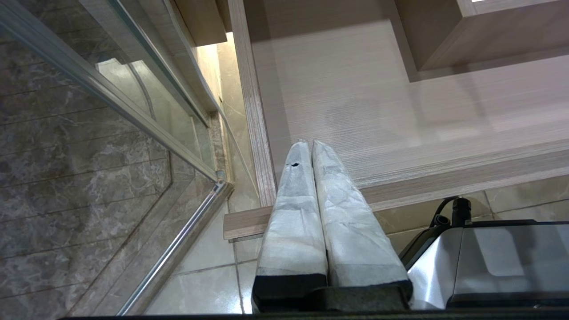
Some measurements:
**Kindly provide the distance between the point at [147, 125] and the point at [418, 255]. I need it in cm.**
around 37.7 cm

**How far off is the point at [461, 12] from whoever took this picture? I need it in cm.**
around 32.4 cm

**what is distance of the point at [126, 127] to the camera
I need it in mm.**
around 675 mm

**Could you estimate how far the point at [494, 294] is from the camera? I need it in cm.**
around 36.8 cm

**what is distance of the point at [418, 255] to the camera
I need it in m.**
around 0.387 m

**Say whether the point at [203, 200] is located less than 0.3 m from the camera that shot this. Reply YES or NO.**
NO

